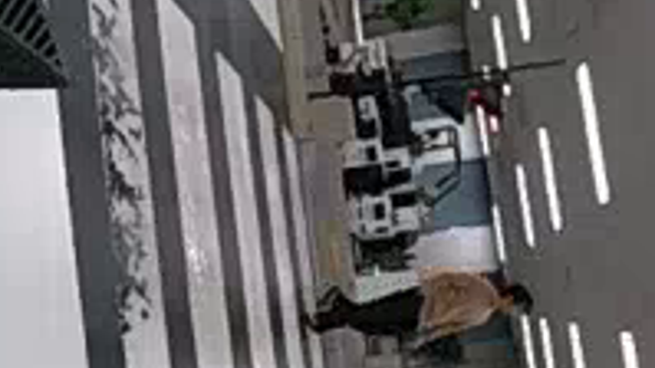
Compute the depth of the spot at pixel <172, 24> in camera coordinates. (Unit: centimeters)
360 centimeters
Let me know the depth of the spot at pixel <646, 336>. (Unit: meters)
5.57 meters
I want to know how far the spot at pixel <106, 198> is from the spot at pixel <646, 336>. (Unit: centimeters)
465 centimeters
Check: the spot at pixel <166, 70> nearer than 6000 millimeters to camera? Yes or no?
yes
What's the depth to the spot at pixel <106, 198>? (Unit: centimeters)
250 centimeters
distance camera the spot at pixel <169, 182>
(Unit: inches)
125 inches
